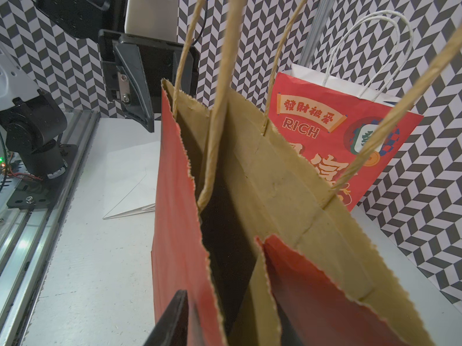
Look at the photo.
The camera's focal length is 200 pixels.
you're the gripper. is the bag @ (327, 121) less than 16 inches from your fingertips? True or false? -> True.
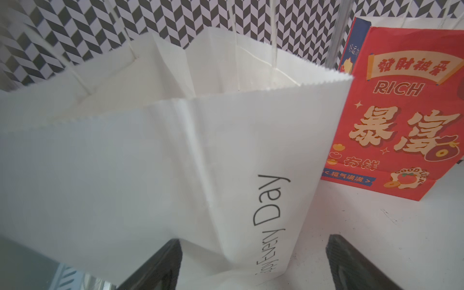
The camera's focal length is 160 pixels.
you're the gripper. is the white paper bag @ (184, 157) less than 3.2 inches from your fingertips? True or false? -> True.
